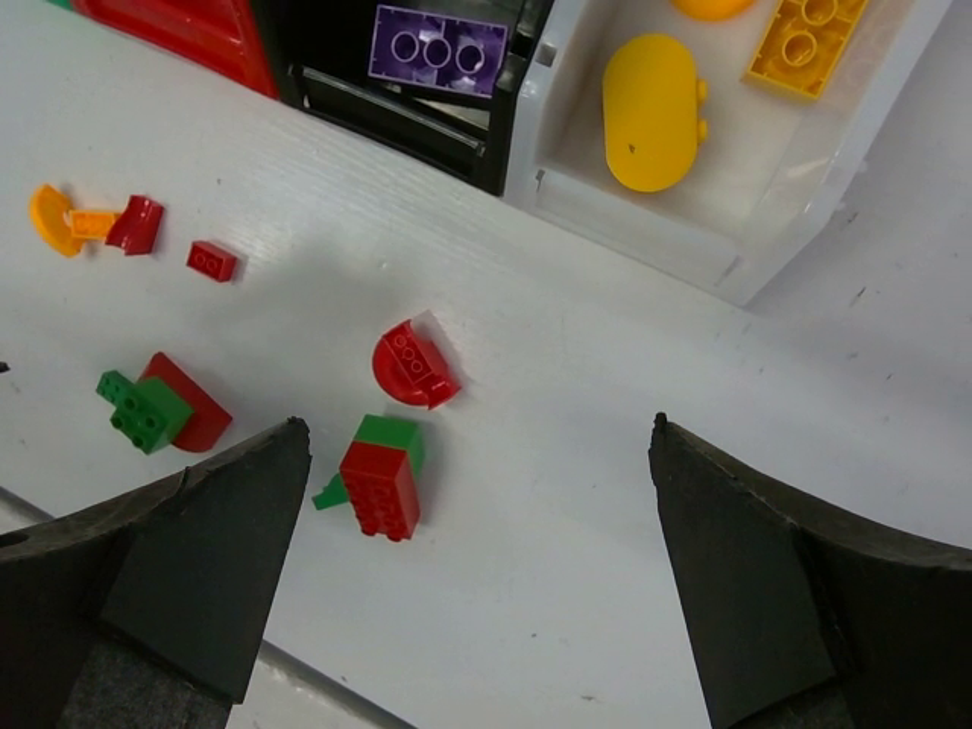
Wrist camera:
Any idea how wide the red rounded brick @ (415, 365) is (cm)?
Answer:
approx. 3.9 cm
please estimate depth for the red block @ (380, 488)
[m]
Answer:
approx. 0.311 m
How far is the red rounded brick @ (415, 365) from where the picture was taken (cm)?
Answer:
approx. 32.1 cm
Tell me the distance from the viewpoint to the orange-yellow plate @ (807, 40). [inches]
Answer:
approx. 9.7 in
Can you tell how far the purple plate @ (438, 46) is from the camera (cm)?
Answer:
approx. 27.6 cm
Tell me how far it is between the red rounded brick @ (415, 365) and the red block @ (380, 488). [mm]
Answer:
approx. 67 mm
